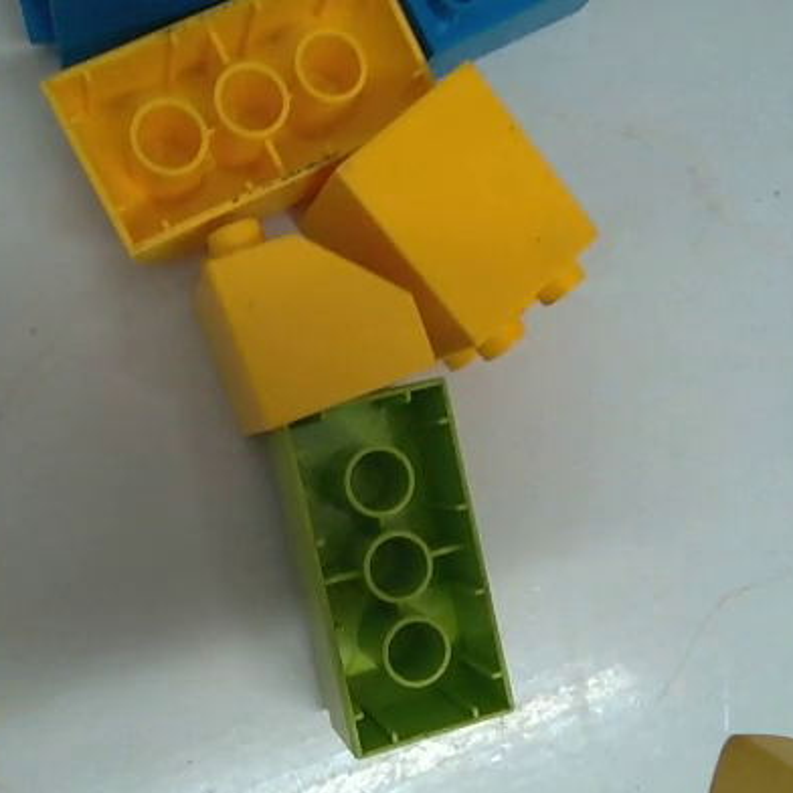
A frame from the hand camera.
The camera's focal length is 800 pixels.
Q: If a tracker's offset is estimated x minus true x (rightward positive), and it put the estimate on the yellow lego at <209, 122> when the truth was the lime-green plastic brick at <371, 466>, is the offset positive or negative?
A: negative
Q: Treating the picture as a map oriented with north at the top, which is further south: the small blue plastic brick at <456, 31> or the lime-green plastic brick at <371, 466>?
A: the lime-green plastic brick
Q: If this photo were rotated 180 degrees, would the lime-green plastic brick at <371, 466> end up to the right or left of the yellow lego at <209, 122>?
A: left
